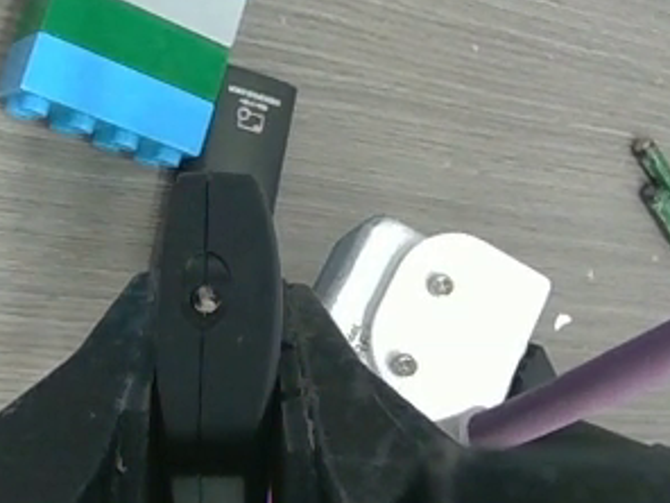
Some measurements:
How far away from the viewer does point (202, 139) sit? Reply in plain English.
Relative to the camera, point (202, 139) sits at a depth of 338 mm.

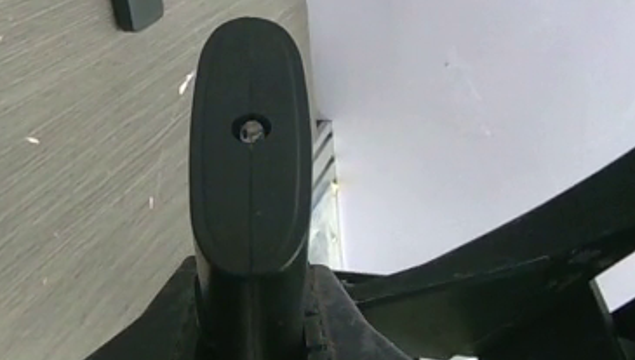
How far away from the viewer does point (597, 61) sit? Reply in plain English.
Relative to the camera, point (597, 61) sits at a depth of 744 mm.

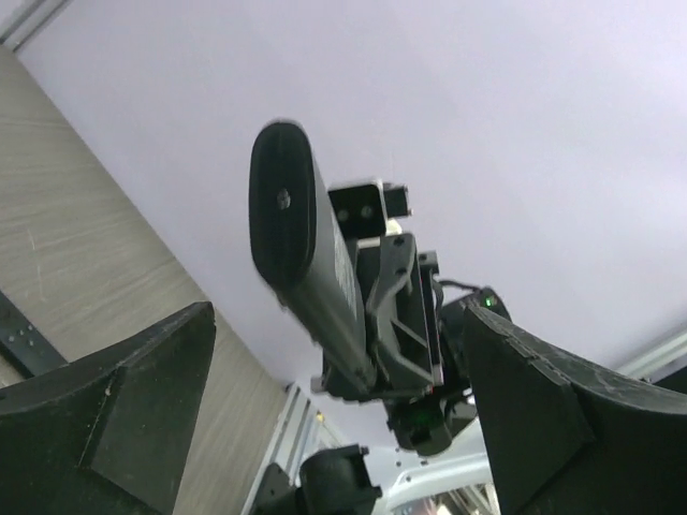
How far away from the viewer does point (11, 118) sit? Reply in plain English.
Relative to the camera, point (11, 118) sits at a depth of 609 mm.

